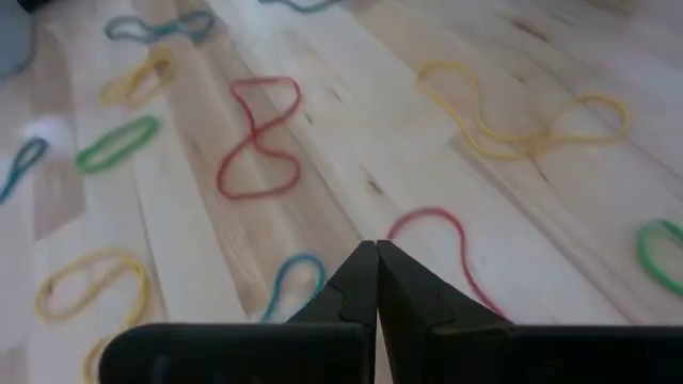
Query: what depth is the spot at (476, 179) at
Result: Depth: 19.6 cm.
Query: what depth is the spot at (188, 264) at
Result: Depth: 21.8 cm.
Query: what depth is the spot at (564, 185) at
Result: Depth: 18.2 cm.
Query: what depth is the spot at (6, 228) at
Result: Depth: 27.6 cm.
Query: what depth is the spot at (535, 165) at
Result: Depth: 19.1 cm.
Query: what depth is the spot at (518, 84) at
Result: Depth: 21.9 cm.
